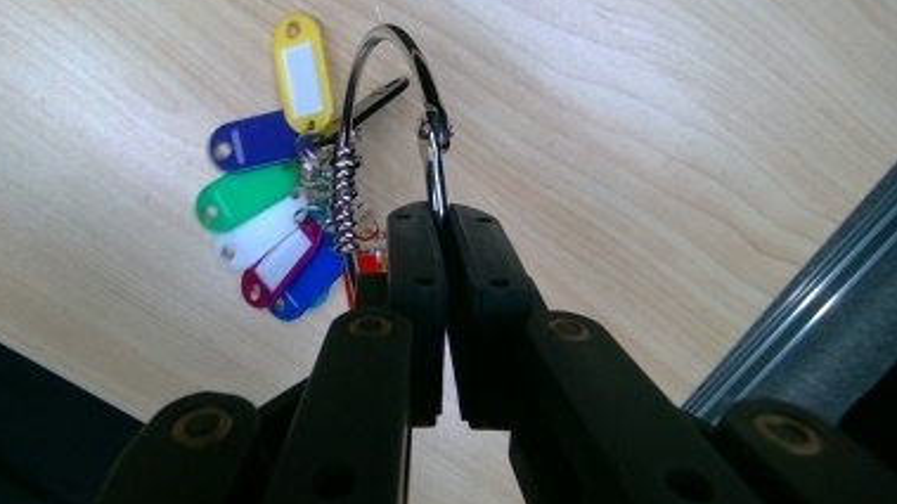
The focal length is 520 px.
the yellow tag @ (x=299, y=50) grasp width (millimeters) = 20
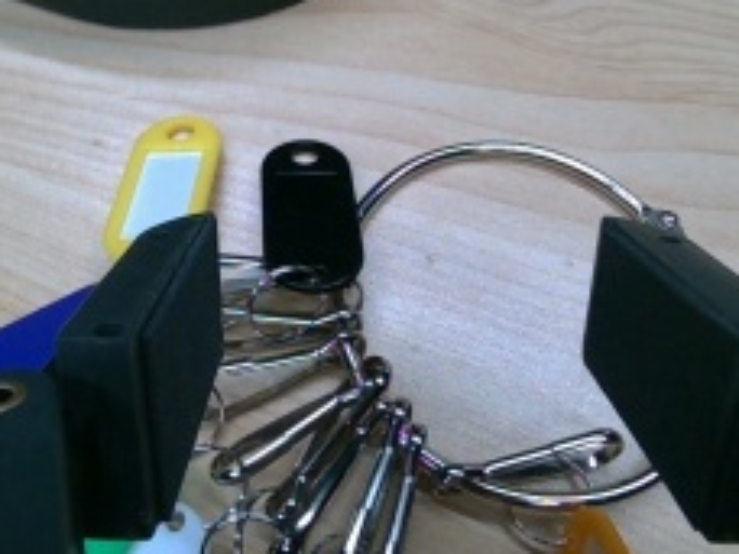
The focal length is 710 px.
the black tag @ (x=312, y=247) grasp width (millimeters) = 20
